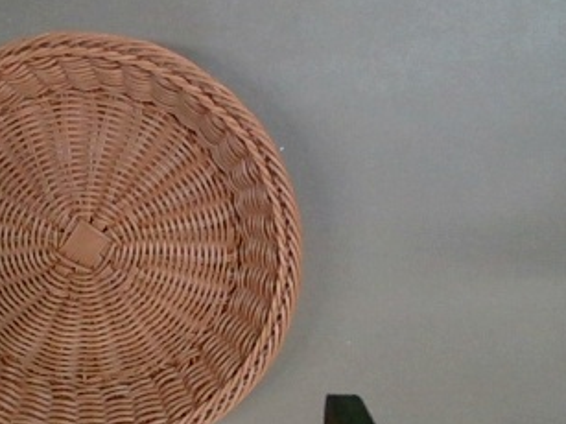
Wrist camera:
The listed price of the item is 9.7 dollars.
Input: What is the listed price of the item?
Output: 9.7 dollars
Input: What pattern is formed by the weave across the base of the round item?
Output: Spokes radiating from the centre
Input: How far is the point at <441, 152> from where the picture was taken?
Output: About 54.2 cm.
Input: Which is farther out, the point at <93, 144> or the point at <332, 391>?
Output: The point at <332, 391>.
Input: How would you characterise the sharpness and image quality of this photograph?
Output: The image is somewhat soft and low in resolution, although the main details remain discernible.
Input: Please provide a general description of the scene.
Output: A round, brown woven basket with a raised, braided rim appears on the left, partly cut off by the edge of the photo. It rests on a plain grey surface that is otherwise largely empty. A small dark object is partly visible at the bottom edge.
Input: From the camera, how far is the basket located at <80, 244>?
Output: About 50.2 cm.
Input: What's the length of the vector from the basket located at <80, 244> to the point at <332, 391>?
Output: About 22.3 cm.
